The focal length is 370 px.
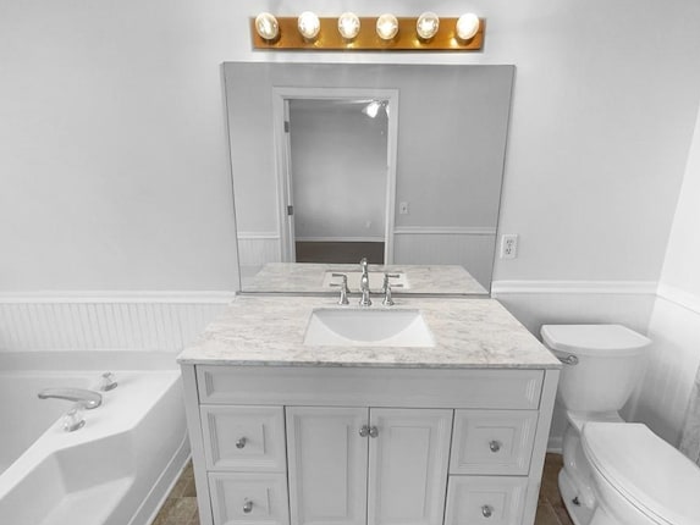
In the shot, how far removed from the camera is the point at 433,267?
1589 mm

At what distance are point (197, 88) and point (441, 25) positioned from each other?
3.17 ft

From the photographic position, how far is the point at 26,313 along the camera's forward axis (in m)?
1.71

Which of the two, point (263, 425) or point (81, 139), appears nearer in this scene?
point (263, 425)

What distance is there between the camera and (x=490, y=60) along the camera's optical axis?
55.7 inches

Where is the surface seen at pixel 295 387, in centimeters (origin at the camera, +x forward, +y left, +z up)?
(110, 16, -38)

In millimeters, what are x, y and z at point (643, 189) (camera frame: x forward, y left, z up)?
(1504, -1227, 303)

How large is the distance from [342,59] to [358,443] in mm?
1391

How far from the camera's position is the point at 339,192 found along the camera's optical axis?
150 cm

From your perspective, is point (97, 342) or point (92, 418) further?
point (97, 342)

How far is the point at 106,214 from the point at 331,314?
3.48 feet

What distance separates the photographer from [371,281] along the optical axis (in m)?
1.60

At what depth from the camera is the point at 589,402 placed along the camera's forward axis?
1466mm

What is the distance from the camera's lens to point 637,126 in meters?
1.45

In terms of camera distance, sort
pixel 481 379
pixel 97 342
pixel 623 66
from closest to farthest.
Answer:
pixel 481 379, pixel 623 66, pixel 97 342

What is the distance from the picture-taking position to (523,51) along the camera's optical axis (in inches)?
55.1

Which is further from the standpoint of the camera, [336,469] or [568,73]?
[568,73]

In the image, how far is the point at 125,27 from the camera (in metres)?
1.43

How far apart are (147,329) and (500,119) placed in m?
1.80

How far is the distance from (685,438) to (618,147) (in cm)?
122

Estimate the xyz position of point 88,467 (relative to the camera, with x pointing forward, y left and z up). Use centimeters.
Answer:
(135, 95, -74)

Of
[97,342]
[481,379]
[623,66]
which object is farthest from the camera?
[97,342]

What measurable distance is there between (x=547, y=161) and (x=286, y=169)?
1.08 metres
